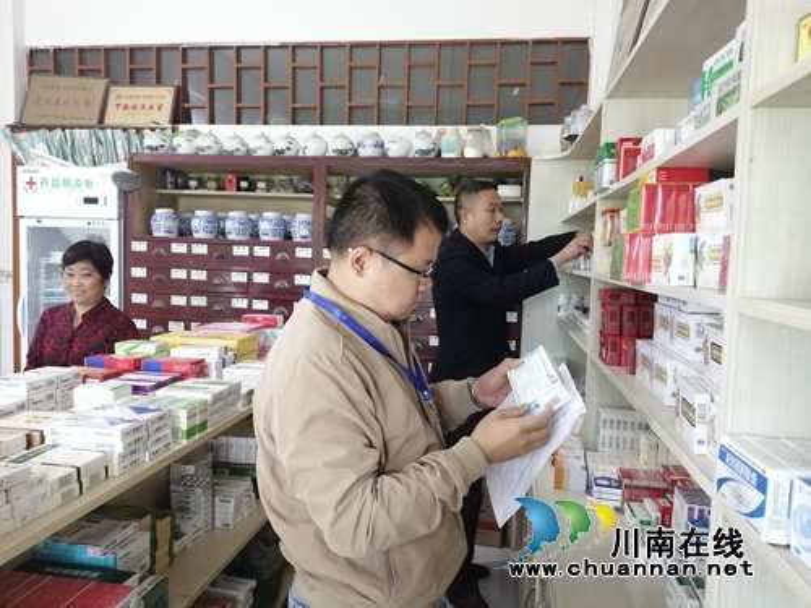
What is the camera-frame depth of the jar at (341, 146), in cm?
325.6
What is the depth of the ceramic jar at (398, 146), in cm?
321.1
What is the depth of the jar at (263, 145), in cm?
332.3
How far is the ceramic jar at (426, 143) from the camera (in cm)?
318.8
